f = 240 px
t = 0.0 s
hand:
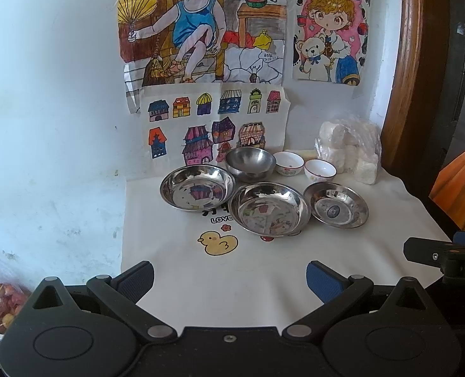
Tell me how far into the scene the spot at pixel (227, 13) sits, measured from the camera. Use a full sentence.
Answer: The spot at pixel (227, 13) sits 422 mm from the camera.
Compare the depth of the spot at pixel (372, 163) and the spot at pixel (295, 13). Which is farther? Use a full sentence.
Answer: From the camera's viewpoint, the farther of the spot at pixel (372, 163) and the spot at pixel (295, 13) is the spot at pixel (372, 163).
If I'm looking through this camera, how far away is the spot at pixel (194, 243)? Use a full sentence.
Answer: Along the camera's viewing axis, the spot at pixel (194, 243) is 426 mm out.
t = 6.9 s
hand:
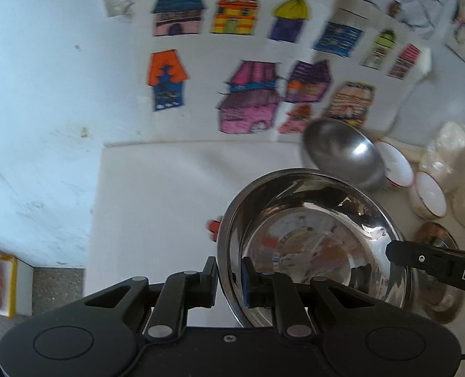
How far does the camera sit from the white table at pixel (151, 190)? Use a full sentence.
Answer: Relative to the camera, the white table at pixel (151, 190) sits at a depth of 266 mm.
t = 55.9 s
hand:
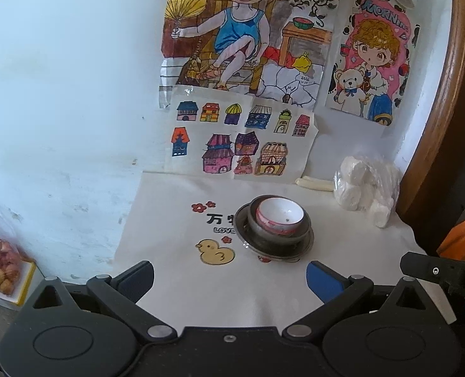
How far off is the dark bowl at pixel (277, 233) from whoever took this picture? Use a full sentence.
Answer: The dark bowl at pixel (277, 233) lies at roughly 417 mm from the camera.
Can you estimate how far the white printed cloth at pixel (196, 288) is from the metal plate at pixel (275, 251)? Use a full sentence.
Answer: The distance separating the metal plate at pixel (275, 251) and the white printed cloth at pixel (196, 288) is roughly 158 mm.
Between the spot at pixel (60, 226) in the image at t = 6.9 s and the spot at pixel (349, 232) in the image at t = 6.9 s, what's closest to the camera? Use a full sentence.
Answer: In the comparison between the spot at pixel (60, 226) in the image at t = 6.9 s and the spot at pixel (349, 232) in the image at t = 6.9 s, the closer to the camera is the spot at pixel (349, 232) in the image at t = 6.9 s.
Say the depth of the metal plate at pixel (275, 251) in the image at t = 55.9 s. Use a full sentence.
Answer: By my estimate, the metal plate at pixel (275, 251) in the image at t = 55.9 s is 417 mm from the camera.
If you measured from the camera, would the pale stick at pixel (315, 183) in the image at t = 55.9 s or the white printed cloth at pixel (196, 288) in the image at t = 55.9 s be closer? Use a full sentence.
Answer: Comparing the pale stick at pixel (315, 183) in the image at t = 55.9 s with the white printed cloth at pixel (196, 288) in the image at t = 55.9 s, the nearer to the camera is the white printed cloth.
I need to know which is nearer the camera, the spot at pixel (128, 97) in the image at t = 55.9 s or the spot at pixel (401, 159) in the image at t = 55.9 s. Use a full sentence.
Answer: Of the spot at pixel (128, 97) in the image at t = 55.9 s and the spot at pixel (401, 159) in the image at t = 55.9 s, the shallower in depth is the spot at pixel (128, 97) in the image at t = 55.9 s.
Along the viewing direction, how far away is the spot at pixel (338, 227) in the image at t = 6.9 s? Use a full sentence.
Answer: In camera coordinates, the spot at pixel (338, 227) in the image at t = 6.9 s has a depth of 192 mm.
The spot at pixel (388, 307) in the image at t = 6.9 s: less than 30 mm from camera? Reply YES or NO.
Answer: NO
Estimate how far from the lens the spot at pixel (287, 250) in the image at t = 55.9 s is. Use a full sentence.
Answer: Measured from the camera, the spot at pixel (287, 250) in the image at t = 55.9 s is 424 mm away.
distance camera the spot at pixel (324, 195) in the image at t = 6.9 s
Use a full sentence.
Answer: The distance between the lens and the spot at pixel (324, 195) in the image at t = 6.9 s is 200 mm.
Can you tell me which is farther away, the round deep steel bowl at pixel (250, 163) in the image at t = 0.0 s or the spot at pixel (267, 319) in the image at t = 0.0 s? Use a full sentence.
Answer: As for the round deep steel bowl at pixel (250, 163) in the image at t = 0.0 s and the spot at pixel (267, 319) in the image at t = 0.0 s, the farther away is the round deep steel bowl at pixel (250, 163) in the image at t = 0.0 s.
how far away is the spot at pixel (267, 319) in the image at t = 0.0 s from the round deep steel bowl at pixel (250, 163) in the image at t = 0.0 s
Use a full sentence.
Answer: A string stretched from the round deep steel bowl at pixel (250, 163) in the image at t = 0.0 s to the spot at pixel (267, 319) in the image at t = 0.0 s would measure 392 mm.
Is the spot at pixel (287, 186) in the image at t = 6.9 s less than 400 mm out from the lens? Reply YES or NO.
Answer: YES
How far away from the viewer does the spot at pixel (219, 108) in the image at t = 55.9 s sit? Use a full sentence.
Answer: The camera sees the spot at pixel (219, 108) in the image at t = 55.9 s at a depth of 540 mm.
